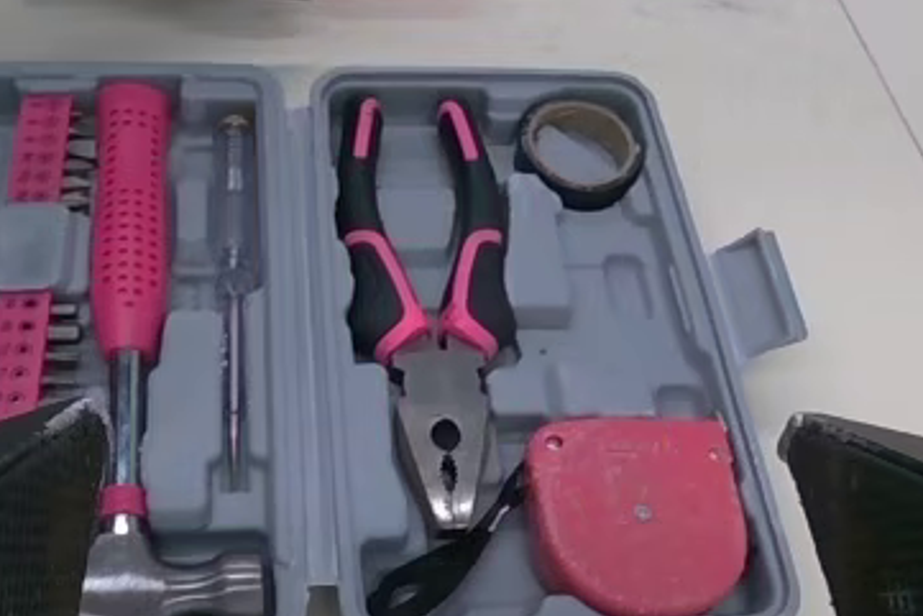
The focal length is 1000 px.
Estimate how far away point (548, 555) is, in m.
0.256
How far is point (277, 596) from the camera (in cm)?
24.4
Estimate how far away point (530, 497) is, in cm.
26.6
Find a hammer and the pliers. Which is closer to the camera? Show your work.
Hammer: at (134, 591), depth ≈ 24.5 cm
Pliers: at (435, 361), depth ≈ 28.4 cm
Comparison: 24.5 < 28.4
Closer: hammer
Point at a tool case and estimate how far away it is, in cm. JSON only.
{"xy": [640, 323], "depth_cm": 30.3}
